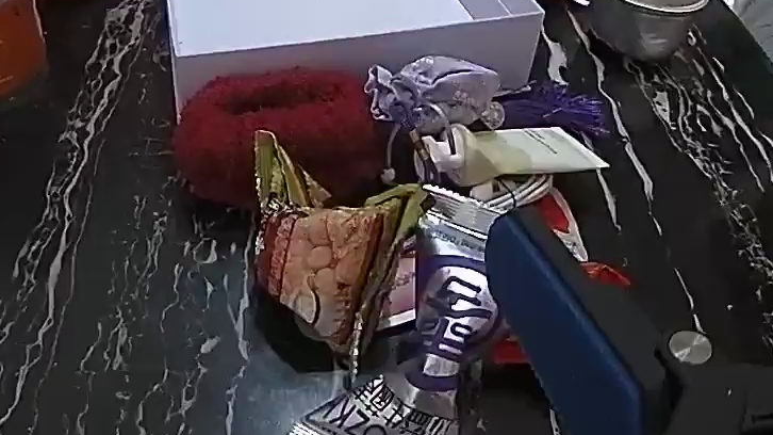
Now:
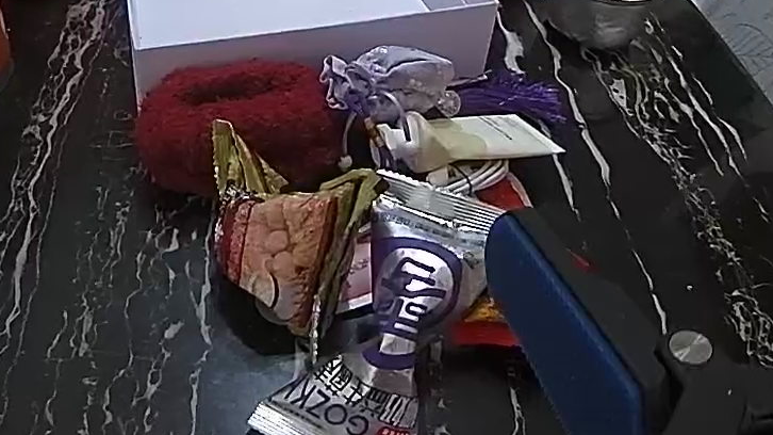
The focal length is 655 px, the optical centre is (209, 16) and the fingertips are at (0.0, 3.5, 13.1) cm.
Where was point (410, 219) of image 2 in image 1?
[456, 236]
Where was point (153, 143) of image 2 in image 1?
[193, 152]
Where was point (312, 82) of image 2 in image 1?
[356, 92]
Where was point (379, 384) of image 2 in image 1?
[420, 406]
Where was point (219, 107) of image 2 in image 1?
[261, 116]
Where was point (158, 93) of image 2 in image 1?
[198, 100]
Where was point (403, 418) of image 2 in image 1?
out of view
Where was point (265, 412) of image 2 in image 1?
[302, 430]
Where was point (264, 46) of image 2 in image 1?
[306, 54]
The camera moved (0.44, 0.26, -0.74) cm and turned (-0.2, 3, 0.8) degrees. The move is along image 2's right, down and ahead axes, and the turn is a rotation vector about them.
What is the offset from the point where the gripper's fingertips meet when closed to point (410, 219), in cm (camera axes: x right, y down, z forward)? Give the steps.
Match in image 1: (456, 236)
Lens distortion: too large to triangulate
Depth by eye ≈ 24.1 cm
Right of the camera ≈ 7.9 cm
Down from the camera ≈ 8.0 cm
From the fingertips = (right, down, depth) - fingertips = (7.9, 8.0, 24.1) - (0.0, 3.5, 13.1) = (7.9, 4.5, 11.0) cm
Between the fingers? no
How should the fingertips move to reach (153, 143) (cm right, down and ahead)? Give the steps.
Match in image 1: (193, 152)
Lens distortion: small
Without the rotation = (193, 152) rotated by (0.2, -3, -0.8) degrees = (161, 150)
Disparity in x = 161 - 153 = 8 px, too small to triangulate
Depth by eye ≈ 31.5 cm
Right of the camera = (x - centre x) × depth / focal length = (153 - 209) × 31.5 / 655 = -2.7 cm
Down from the camera = (y - centre y) × depth / focal length = (143 - 16) × 31.5 / 655 = 6.1 cm
From the fingertips = (right, down, depth) - fingertips = (-2.7, 6.1, 31.5) - (0.0, 3.5, 13.1) = (-2.7, 2.6, 18.4) cm
Between the fingers? no
